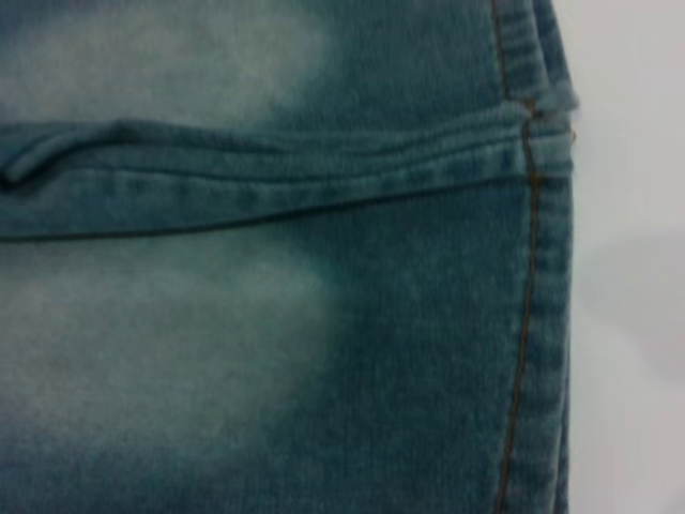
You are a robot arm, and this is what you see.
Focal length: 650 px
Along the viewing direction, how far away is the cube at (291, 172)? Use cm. This image doesn't seem to have a cube in it.
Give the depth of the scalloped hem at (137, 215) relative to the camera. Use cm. This photo doesn't show any scalloped hem.
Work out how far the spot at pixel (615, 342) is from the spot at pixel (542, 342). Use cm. ~2.3 cm
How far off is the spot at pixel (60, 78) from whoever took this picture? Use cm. That's 29.4 cm.
